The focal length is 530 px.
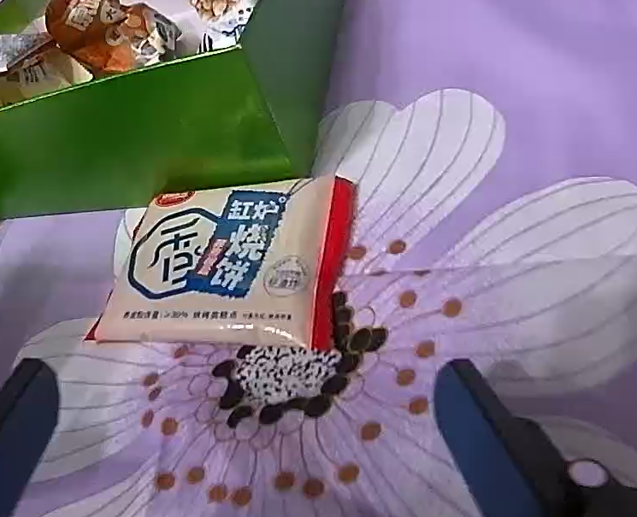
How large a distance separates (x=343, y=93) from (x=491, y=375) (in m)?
0.154

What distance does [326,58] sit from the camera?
248 millimetres

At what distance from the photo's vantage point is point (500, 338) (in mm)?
150

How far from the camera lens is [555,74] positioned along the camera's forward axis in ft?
0.685

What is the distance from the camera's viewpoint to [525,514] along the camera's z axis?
0.234 feet

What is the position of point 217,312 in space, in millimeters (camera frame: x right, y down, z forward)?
(-32, 17, 166)

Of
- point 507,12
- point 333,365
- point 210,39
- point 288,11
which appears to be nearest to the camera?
point 333,365

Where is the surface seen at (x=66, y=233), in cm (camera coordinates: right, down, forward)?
(-12.3, -1.1, 23.6)

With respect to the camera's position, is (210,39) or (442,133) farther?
(210,39)

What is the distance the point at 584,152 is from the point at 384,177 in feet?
0.266

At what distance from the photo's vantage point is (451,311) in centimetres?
16.0

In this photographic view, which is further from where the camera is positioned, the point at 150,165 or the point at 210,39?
the point at 210,39

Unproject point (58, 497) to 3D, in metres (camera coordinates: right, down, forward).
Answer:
(-0.085, 0.084, 0.149)

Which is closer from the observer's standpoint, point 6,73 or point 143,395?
point 143,395

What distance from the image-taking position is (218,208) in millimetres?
194

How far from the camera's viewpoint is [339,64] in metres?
0.257

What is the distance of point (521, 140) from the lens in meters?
0.194

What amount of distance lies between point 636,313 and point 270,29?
0.158m

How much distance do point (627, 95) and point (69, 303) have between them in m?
0.258

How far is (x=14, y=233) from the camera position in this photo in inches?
9.81

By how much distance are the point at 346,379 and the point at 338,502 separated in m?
0.038

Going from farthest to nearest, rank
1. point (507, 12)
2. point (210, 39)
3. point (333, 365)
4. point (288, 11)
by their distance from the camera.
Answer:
point (210, 39) → point (507, 12) → point (288, 11) → point (333, 365)

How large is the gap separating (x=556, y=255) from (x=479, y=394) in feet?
0.268
